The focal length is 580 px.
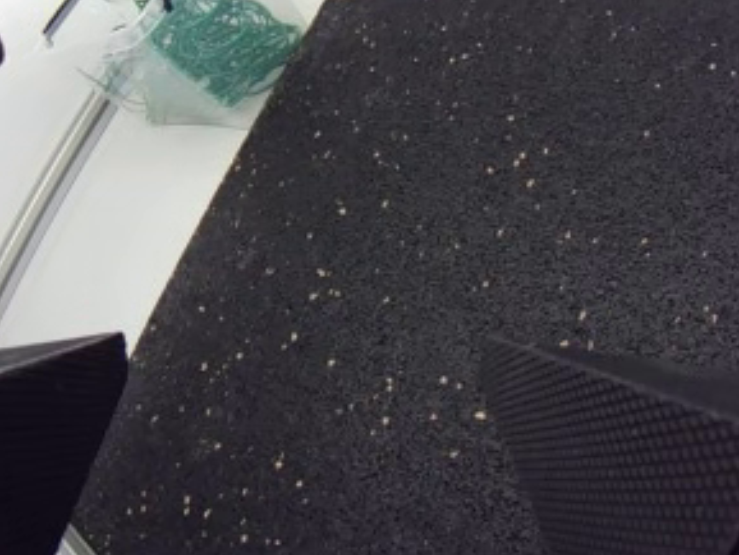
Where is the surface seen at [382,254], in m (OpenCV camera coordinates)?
(0.009, -0.016, 0.399)

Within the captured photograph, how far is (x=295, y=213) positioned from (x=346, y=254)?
0.233 ft

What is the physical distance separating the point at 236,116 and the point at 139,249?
17.4 cm

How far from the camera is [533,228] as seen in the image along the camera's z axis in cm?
34.7

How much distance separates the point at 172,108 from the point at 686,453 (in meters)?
0.62

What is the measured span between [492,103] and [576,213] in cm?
11.6

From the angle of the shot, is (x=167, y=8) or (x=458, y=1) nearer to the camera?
(x=167, y=8)

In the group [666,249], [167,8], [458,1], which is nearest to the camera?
[666,249]

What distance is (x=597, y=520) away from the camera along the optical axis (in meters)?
0.07

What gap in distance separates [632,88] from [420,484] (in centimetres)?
28.1

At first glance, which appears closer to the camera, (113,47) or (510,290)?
(510,290)

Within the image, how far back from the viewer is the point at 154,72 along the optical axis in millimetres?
499

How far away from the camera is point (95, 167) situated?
72.4cm

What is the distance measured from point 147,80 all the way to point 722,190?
0.51 metres

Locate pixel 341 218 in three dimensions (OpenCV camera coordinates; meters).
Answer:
(-0.021, -0.044, 0.430)

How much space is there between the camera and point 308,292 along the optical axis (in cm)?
41.7

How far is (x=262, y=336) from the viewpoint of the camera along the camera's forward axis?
0.42 metres

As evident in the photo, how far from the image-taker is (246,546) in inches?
13.80

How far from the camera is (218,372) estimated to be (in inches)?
16.86

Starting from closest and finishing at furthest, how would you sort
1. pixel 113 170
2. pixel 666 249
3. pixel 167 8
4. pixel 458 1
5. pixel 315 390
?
pixel 666 249 → pixel 315 390 → pixel 167 8 → pixel 458 1 → pixel 113 170

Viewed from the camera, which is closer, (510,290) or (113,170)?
(510,290)

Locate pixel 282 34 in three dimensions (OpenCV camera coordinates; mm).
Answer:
(-87, -248, 553)

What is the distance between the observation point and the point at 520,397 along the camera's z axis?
96mm
